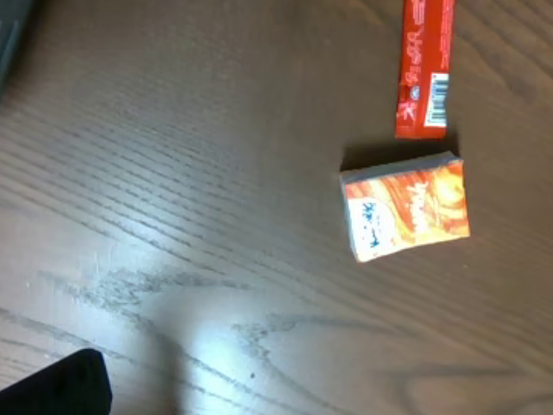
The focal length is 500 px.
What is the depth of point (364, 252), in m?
0.303
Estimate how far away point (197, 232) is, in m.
0.311
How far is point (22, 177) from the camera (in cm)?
28.5
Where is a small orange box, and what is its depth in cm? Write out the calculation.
Pixel: (406, 195)
Edges: (347, 218), (465, 195)
Size in the image = √((465 − 347)² + (218 − 195)²) = 120 px
Actual size ≈ 7.3 cm
Depth = focal length × actual size / size in the image = 500 × 7.3 / 120 = 30.4 cm
